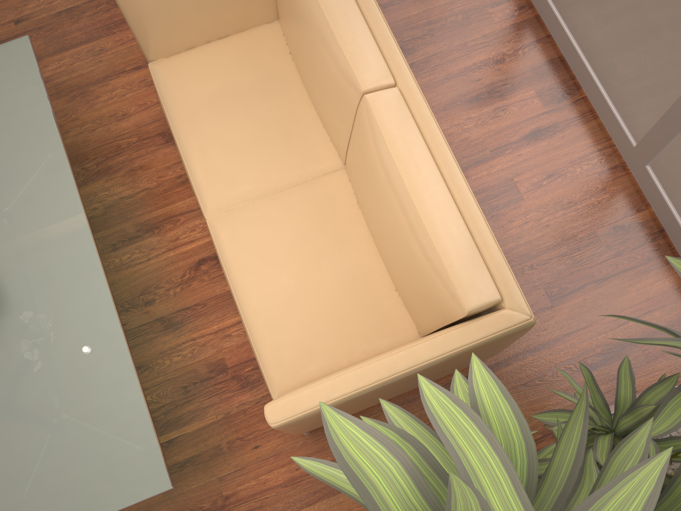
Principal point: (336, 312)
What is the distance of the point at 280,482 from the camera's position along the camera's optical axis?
7.99ft

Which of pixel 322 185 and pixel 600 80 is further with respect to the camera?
pixel 600 80

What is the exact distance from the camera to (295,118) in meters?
2.37

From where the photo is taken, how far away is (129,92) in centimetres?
290

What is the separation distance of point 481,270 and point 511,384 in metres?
0.90

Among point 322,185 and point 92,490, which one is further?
point 322,185

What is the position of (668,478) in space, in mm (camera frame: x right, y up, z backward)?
(945, -471, -1672)

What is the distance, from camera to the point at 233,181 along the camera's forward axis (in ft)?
7.57

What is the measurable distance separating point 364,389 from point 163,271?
135 cm

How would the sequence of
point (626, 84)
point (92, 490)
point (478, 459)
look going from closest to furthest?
point (478, 459) < point (92, 490) < point (626, 84)

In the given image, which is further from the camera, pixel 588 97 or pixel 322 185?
pixel 588 97

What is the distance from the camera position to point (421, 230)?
181 centimetres

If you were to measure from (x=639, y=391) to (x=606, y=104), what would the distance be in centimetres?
129

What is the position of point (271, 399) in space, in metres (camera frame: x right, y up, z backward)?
(-0.28, -0.37, -2.52)

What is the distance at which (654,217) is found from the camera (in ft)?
8.69

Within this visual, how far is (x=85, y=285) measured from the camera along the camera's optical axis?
208 cm

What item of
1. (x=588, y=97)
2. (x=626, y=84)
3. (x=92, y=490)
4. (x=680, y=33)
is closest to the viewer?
(x=92, y=490)

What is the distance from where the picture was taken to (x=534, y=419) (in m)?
2.46

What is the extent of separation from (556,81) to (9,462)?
282 cm

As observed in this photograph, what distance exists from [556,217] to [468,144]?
53 centimetres

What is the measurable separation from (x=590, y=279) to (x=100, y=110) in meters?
2.45

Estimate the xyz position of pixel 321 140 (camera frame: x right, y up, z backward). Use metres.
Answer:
(-0.06, 0.69, -2.36)

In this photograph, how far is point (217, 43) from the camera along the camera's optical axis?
2477 mm
